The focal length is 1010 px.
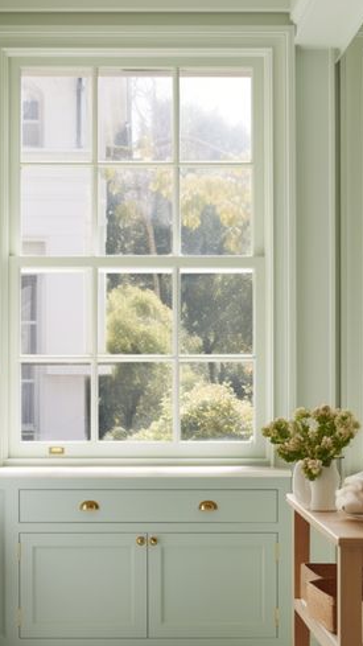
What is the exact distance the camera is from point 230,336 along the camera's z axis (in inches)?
176

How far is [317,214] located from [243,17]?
2.99 feet

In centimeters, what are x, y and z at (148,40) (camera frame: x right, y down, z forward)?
(-14, -123, 442)

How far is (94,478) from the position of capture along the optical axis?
13.3 ft

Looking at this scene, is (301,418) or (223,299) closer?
(301,418)

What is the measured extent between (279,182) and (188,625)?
6.28 feet

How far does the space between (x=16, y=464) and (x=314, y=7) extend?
2.23m

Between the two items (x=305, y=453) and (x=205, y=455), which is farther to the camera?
(x=205, y=455)

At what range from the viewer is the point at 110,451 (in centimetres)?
438

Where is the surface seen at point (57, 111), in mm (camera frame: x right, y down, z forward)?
(-552, -937, 4484)

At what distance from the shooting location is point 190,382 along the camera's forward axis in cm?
445

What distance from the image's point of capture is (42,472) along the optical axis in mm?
4106

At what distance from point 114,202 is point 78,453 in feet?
3.67

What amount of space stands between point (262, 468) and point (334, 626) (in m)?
1.36

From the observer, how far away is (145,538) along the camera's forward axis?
4.09 m

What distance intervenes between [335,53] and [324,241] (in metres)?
0.82

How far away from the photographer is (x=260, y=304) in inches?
176

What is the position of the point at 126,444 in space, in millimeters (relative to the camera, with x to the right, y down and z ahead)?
(-243, 533, 4391)

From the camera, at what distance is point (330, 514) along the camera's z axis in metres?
3.21

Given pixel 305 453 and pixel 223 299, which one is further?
pixel 223 299

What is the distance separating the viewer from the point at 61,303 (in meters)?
4.44
